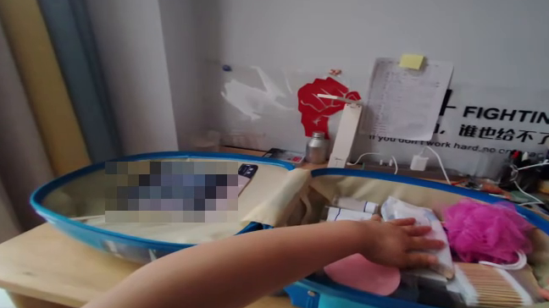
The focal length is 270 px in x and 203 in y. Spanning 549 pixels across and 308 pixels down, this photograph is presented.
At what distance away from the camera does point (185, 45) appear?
85.5 cm

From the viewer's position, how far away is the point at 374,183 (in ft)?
1.801

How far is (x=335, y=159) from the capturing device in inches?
32.02

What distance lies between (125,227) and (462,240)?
0.496 meters

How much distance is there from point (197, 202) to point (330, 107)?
493mm

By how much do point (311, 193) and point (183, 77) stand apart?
68.0 centimetres

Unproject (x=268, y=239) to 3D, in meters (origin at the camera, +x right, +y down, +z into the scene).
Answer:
(-0.004, 0.105, 0.269)

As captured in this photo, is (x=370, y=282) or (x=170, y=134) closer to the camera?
(x=370, y=282)

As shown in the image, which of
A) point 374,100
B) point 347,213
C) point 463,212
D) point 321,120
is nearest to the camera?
point 463,212

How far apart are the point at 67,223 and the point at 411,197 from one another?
0.565 meters

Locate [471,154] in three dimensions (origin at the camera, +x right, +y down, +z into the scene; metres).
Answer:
(0.598, 0.009, 0.726)

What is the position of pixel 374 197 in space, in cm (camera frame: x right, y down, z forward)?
(20.9, 12.1, 54.9)

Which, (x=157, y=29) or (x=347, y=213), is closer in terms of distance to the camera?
(x=347, y=213)

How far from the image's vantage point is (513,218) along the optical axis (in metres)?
0.349

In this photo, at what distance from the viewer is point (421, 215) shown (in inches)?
18.62

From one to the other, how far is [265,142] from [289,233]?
0.708 m

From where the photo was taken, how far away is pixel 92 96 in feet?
2.515

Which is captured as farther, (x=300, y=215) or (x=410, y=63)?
(x=410, y=63)

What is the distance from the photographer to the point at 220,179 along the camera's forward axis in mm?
698

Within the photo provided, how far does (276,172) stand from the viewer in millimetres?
584

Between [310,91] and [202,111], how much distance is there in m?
0.375

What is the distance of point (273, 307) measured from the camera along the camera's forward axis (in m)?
0.372

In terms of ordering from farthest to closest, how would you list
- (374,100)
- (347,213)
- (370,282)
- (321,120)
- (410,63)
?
1. (321,120)
2. (374,100)
3. (410,63)
4. (347,213)
5. (370,282)
